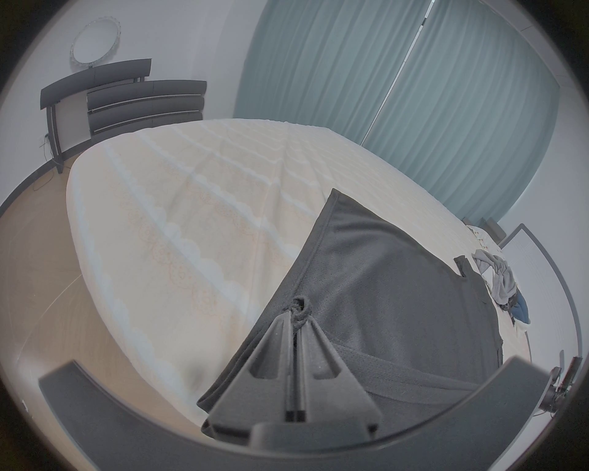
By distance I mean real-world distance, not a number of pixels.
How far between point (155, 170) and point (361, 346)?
1.037 ft

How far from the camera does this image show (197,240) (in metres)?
0.132

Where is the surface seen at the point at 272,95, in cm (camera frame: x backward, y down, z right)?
(-139.1, -155.4, -22.5)

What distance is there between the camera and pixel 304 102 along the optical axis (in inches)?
51.55

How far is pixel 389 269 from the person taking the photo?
0.173 meters

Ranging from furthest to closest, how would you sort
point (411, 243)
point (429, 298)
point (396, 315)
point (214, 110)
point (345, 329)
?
point (214, 110) → point (411, 243) → point (429, 298) → point (396, 315) → point (345, 329)

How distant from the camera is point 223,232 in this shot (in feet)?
0.486

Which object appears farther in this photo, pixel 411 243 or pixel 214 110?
pixel 214 110

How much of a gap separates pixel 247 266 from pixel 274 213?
80mm

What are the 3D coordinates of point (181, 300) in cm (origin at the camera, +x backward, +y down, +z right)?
(-9.6, 4.7, -8.2)

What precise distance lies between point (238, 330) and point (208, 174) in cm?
20.6

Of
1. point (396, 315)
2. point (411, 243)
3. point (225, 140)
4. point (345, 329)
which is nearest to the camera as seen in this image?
point (345, 329)

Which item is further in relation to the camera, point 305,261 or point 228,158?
point 228,158

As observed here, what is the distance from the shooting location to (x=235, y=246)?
14.3 cm

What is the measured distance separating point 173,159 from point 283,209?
7.94 inches

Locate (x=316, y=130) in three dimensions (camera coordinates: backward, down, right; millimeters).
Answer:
(-833, -629, 140)

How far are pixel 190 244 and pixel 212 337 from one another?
81 millimetres

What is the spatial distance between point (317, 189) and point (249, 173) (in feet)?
0.388

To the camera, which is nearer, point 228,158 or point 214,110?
point 228,158

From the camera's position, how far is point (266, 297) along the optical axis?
121mm

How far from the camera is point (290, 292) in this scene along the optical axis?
12.7 centimetres

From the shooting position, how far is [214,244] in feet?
0.447

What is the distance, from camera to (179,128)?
0.282 meters
